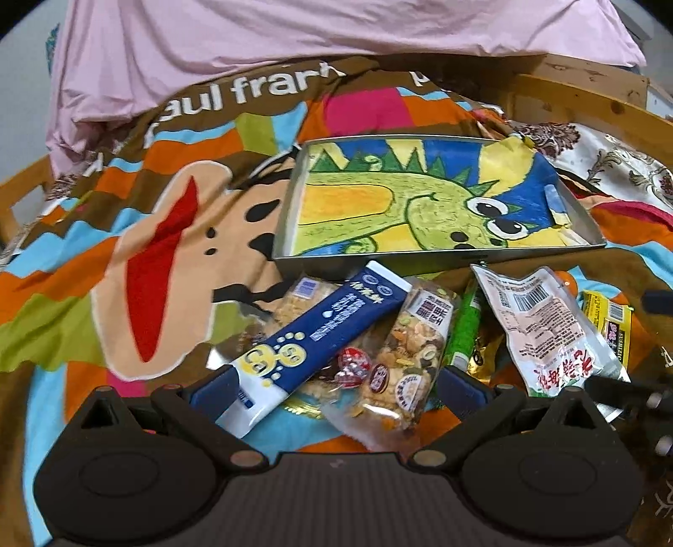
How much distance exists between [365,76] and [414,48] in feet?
0.463

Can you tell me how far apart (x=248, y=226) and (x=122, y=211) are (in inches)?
6.56

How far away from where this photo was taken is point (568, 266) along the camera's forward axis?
0.784ft

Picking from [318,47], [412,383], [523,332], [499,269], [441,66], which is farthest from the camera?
[441,66]

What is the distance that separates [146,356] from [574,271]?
0.390 meters

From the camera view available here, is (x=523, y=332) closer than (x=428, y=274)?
Yes

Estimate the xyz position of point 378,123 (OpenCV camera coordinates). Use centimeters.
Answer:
(6.3, -27.2, 44.6)

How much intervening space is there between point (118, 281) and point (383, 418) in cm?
25.6

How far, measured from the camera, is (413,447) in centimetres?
14.4

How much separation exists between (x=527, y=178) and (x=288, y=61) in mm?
492

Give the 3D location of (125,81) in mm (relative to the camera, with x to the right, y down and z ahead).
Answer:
(-518, -512, 489)

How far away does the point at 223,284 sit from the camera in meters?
0.280

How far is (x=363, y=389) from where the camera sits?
6.25 inches

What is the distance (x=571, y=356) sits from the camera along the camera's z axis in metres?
0.170

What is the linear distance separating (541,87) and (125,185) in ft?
2.620

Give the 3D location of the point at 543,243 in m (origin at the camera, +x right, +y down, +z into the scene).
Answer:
(0.226, -0.054, 0.289)

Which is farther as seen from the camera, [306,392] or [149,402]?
[306,392]

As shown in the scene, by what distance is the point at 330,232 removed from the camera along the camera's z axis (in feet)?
1.099

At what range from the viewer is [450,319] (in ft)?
0.671

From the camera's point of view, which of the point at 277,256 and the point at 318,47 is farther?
the point at 318,47

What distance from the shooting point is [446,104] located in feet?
1.519

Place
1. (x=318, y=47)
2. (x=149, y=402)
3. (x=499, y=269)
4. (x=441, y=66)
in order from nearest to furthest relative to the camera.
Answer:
1. (x=149, y=402)
2. (x=499, y=269)
3. (x=318, y=47)
4. (x=441, y=66)

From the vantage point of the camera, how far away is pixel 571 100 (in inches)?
15.54
